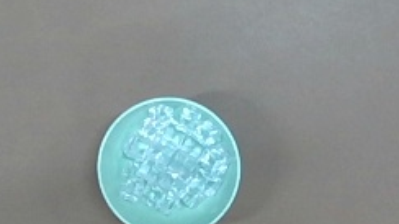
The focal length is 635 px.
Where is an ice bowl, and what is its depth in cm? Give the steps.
Location: (173, 168)
Endpoints: (96, 168), (241, 168)
Span in the image = 241 - 96 = 145 px
True span ≈ 13.7 cm
Distance from the camera = focal length × true span / span in the image = 635 × 13.7 / 145 = 60.0 cm
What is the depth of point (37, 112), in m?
0.642
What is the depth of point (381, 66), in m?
0.630
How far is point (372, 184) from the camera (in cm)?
64.6
